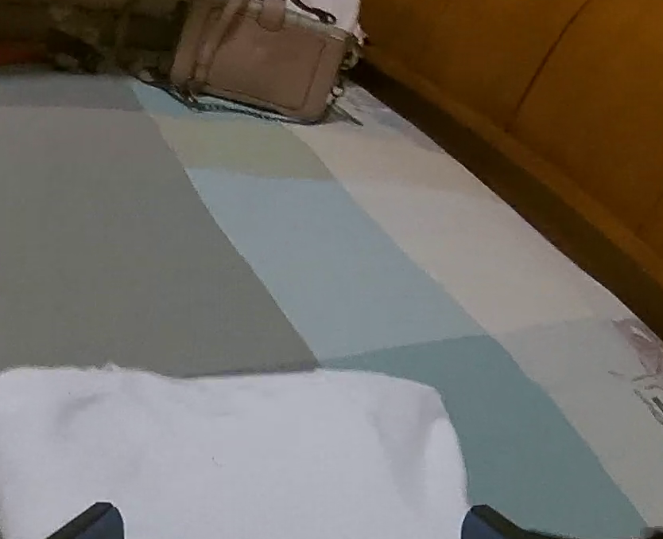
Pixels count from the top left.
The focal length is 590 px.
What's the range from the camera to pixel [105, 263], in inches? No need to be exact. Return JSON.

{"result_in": 14}

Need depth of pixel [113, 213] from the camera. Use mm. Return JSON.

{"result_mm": 400}

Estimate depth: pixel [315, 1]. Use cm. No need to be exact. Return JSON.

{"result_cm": 87}

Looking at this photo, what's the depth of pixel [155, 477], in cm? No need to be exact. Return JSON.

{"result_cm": 22}

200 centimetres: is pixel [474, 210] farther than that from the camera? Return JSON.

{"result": false}

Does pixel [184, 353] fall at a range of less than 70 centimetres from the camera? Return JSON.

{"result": true}

